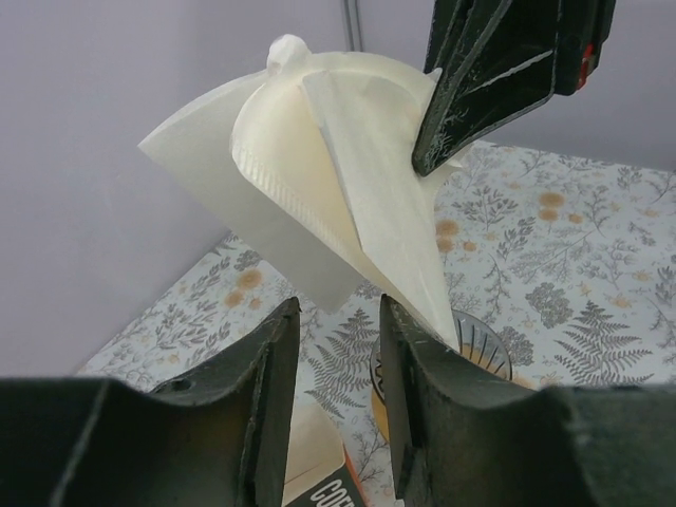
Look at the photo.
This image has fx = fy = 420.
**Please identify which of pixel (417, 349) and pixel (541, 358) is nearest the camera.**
pixel (417, 349)

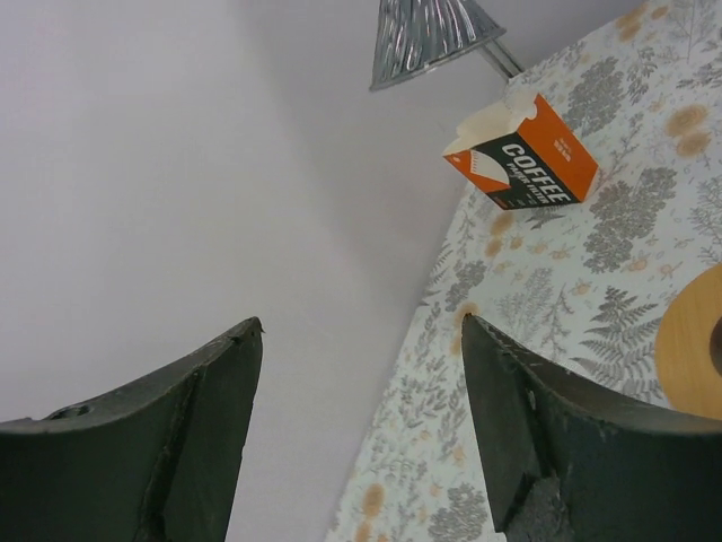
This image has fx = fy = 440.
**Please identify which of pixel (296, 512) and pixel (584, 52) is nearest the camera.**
pixel (296, 512)

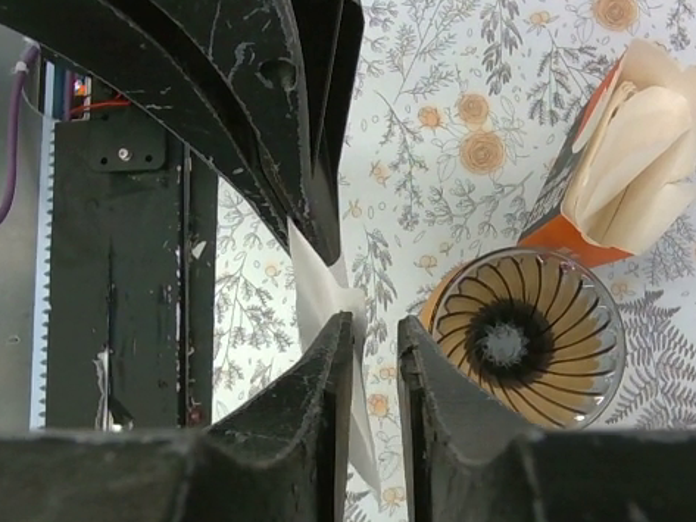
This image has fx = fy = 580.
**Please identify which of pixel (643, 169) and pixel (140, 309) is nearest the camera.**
pixel (643, 169)

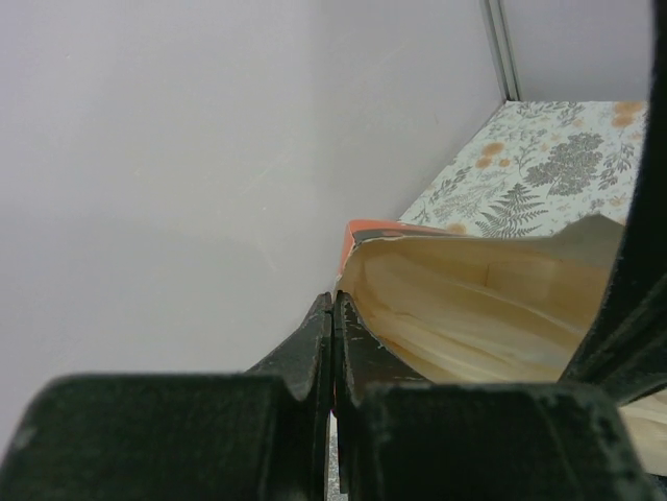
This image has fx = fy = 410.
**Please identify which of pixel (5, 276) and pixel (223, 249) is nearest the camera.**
pixel (5, 276)

